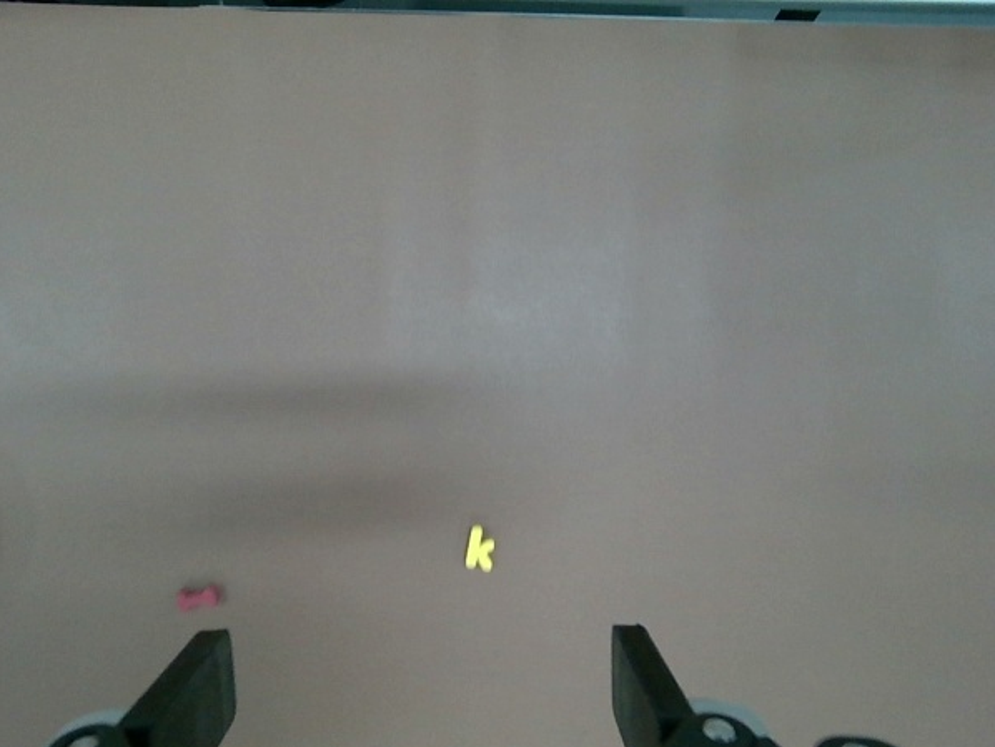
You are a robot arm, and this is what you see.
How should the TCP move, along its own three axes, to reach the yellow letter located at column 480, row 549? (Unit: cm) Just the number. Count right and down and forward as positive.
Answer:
[2.5, 10.1, 34.8]
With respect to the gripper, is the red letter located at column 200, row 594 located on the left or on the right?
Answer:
left
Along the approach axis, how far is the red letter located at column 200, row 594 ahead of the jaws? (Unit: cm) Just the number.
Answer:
34.1
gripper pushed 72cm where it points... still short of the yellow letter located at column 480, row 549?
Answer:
no
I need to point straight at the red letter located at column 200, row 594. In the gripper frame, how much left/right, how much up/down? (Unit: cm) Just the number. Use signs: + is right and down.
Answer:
[-20.0, 13.6]
